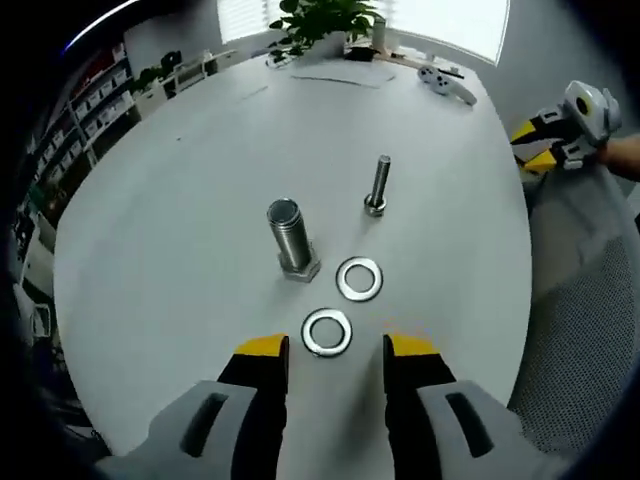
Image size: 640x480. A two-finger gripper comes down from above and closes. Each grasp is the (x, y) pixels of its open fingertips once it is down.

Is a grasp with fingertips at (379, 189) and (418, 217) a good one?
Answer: No

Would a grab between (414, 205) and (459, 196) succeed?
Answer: No

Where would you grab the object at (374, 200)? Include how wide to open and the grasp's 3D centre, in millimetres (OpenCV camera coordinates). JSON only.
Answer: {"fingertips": [[360, 183], [396, 192]], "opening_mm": 31, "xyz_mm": [38, -46, 168]}

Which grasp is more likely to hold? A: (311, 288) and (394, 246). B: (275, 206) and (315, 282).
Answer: B

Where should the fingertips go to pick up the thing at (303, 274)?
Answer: [[263, 253], [323, 233]]

